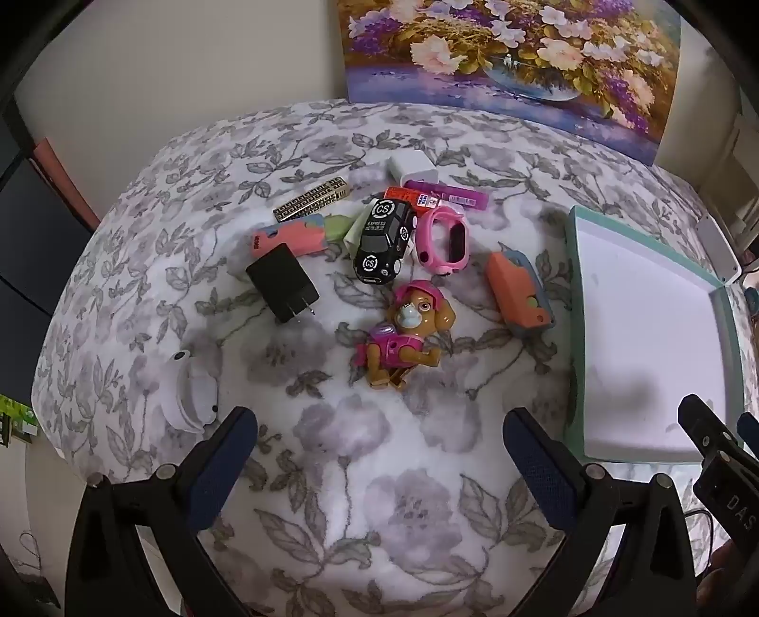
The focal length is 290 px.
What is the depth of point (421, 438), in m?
0.185
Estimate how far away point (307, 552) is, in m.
0.154
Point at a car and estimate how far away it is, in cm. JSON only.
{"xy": [391, 223], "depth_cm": 19.7}
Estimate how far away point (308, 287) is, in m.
0.218
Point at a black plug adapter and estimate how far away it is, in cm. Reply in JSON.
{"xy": [285, 288], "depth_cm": 21.3}
